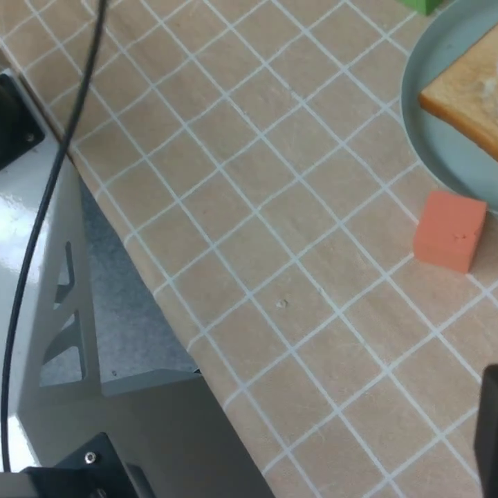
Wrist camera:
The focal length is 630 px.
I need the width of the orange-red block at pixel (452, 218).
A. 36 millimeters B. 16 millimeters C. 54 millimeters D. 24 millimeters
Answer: A
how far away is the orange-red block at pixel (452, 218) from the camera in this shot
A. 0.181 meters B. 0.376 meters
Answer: B
